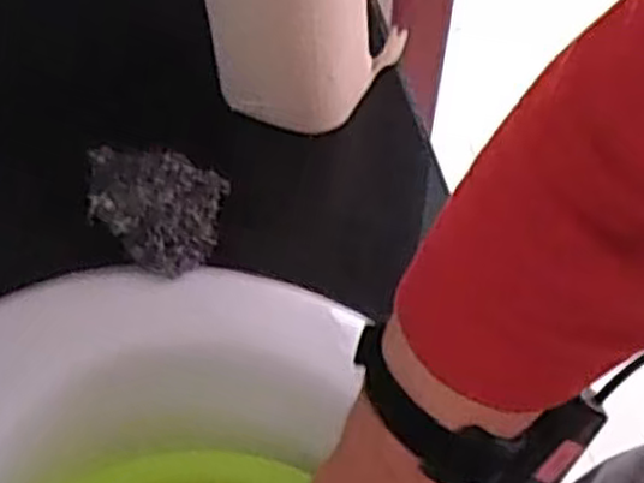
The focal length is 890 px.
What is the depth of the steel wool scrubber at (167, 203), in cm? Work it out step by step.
Opposite edges: (87, 193), (228, 193)
Actual span ≈ 8.1 cm
Span in the image = 228 - 87 = 141 px
Distance from the camera = focal length · actual span / span in the image = 890 · 8.1 / 141 = 51.1 cm
